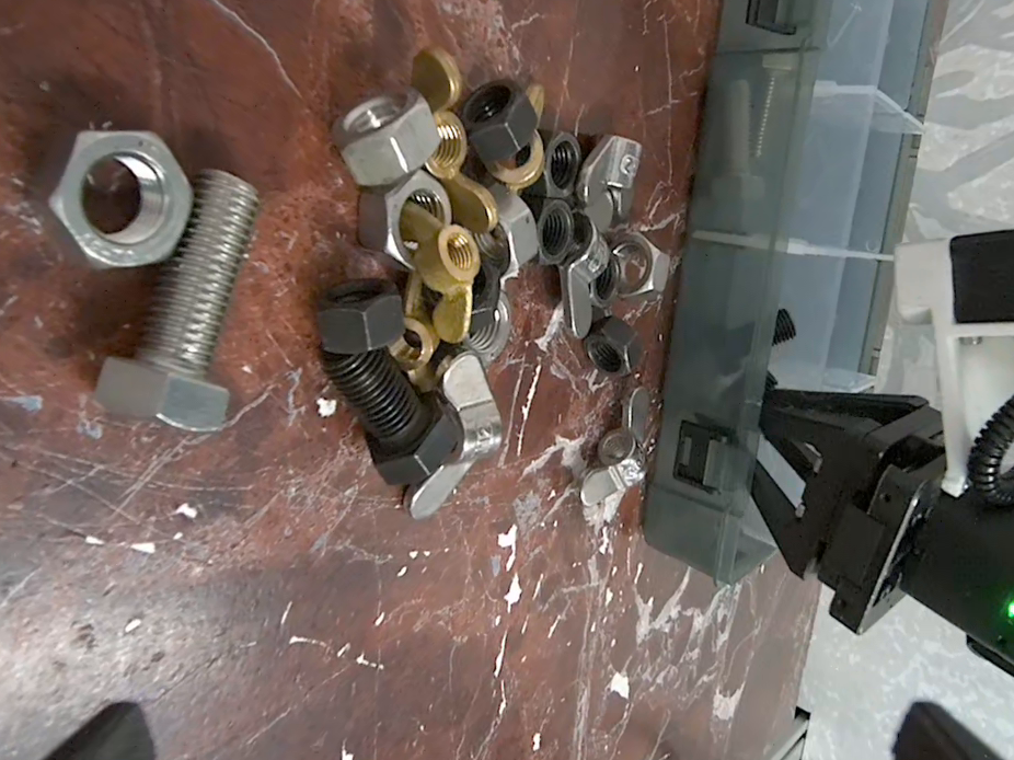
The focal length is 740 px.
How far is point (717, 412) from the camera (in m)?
0.33
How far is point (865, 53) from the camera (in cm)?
34.7
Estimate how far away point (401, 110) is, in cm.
17.5
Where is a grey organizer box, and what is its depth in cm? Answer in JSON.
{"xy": [799, 44], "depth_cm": 30.5}
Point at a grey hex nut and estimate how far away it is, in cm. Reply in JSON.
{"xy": [383, 135], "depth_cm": 17.2}
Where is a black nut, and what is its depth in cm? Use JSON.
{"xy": [361, 309], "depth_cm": 17.9}
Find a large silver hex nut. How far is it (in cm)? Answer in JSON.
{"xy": [142, 244], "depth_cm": 14.3}
